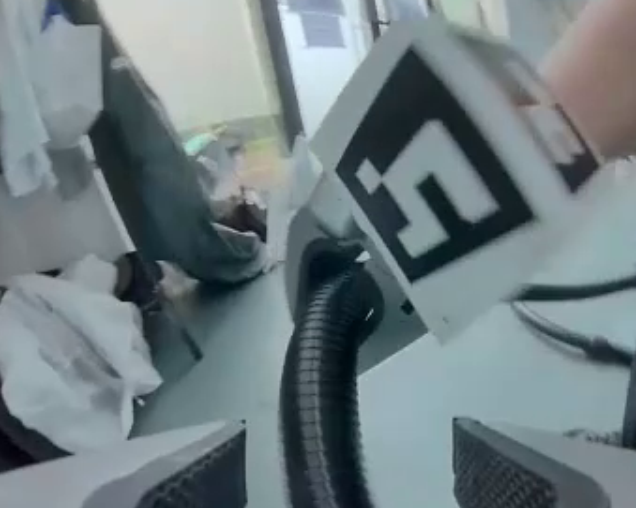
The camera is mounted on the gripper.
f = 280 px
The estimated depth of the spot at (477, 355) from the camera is 0.56m.
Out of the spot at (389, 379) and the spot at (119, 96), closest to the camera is the spot at (389, 379).
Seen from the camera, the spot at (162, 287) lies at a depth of 0.89m.
